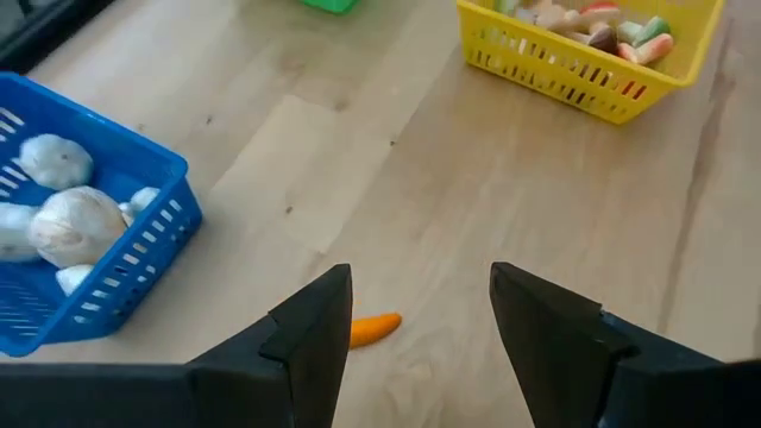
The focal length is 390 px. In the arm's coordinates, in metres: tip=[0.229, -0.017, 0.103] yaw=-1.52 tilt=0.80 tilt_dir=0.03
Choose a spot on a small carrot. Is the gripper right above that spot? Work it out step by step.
Small carrot: at (371, 329)
Going straight down, the gripper lands at: (398, 342)
Gap right in the image ≈ -0.016 m
Gap up in the image ≈ 0.006 m
Image right, in the arm's axes = (cos(yaw), sin(yaw)) = (cos(-1.52), sin(-1.52)) = (0.051, -0.999)
Image up, in the arm's axes = (-sin(yaw), cos(yaw)) = (0.999, 0.051)
Move = gap right * image right + gap up * image up = -0.016 * (0.051, -0.999) + 0.006 * (0.999, 0.051) = (0.005, 0.016) m
Target = tip + move = (0.229, -0.017) + (0.005, 0.016) = (0.234, -0.001) m
Length of the move = sqrt(0.005^2 + 0.016^2) = 0.017 m
Lined up (within 0.02 m)? 0.017 < 0.02, so yes
